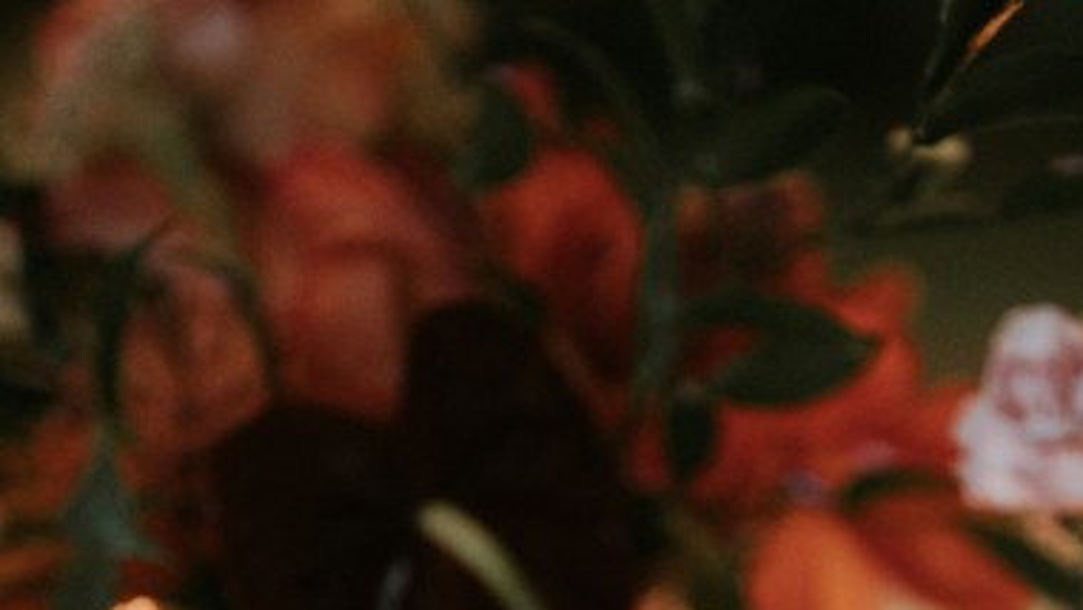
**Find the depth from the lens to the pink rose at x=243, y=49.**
109.0 cm from the camera.

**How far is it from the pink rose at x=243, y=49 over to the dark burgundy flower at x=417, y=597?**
Around 19.1 cm, point to point.

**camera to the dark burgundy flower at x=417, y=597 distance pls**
That's 98.6 cm.

